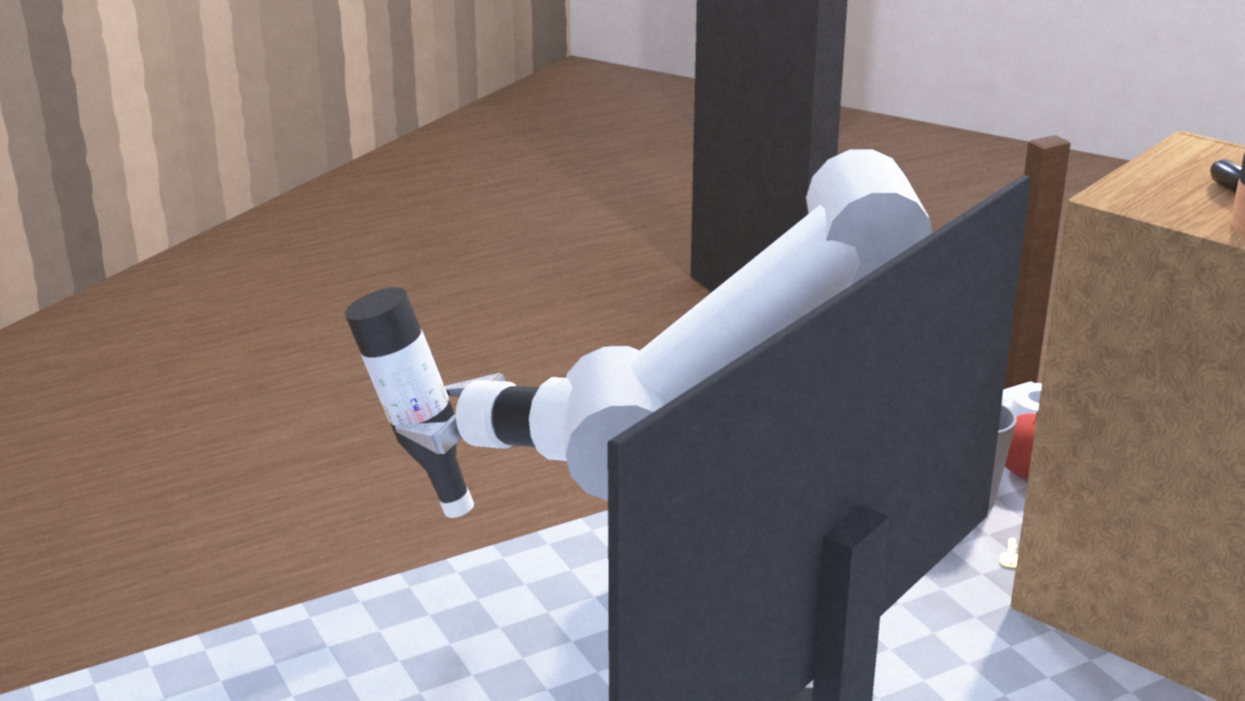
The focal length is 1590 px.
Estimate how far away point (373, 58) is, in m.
4.680
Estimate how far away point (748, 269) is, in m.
1.395
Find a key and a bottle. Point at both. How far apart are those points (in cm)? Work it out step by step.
Key: at (1009, 556), depth ≈ 164.5 cm
Bottle: at (408, 384), depth ≈ 146.4 cm
Offset in the image plane ≈ 62.3 cm
Depth offset = 164.5 − 146.4 = 18.1 cm
Straight-line distance = √(offset in the image plane² + depth offset²) = √(62.3² + 18.1²) = 64.9 cm
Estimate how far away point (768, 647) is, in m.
1.177
